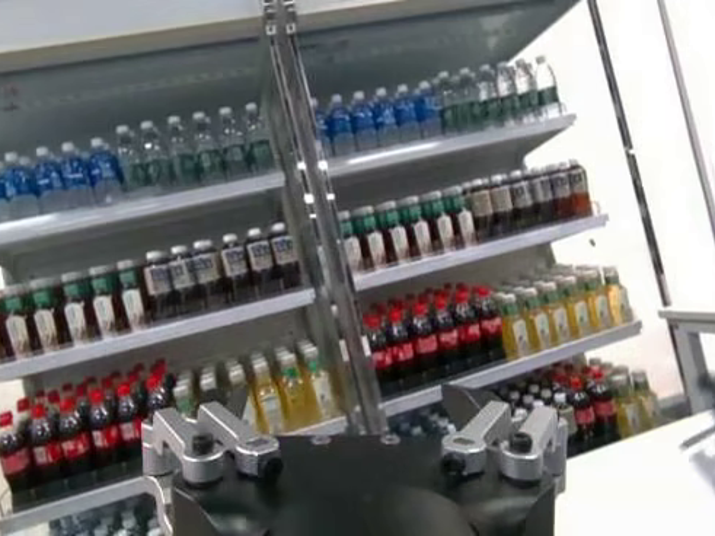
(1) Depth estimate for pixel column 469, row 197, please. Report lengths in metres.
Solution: It's about 1.5 meters away.
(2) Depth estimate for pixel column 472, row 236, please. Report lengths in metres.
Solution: It's about 1.5 meters away.
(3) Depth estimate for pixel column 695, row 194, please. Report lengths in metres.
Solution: It's about 2.4 meters away.
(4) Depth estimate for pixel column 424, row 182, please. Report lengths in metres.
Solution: It's about 1.7 meters away.
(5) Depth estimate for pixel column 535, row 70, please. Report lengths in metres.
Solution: It's about 1.6 meters away.
